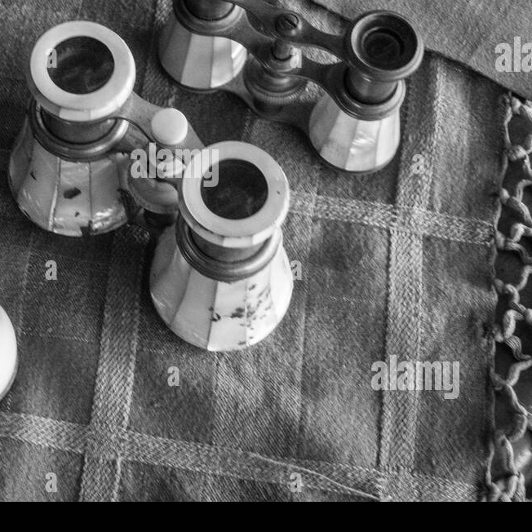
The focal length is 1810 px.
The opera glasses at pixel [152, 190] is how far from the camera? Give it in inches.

20.9 inches

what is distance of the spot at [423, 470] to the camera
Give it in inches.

21.1 inches

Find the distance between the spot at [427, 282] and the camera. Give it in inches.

22.0 inches

